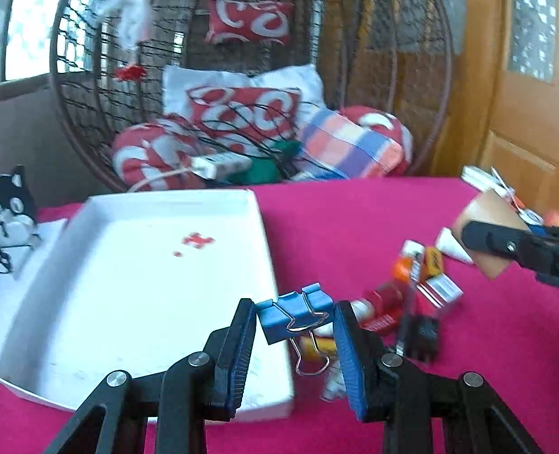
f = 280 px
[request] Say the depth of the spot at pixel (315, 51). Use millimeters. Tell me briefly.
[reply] It's about 938 millimetres away.
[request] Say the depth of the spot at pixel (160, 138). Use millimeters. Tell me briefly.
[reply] It's about 484 millimetres away.
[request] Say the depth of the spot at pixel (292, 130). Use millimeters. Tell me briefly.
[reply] It's about 852 millimetres away.
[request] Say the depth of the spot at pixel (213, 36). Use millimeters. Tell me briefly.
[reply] It's about 798 millimetres away.
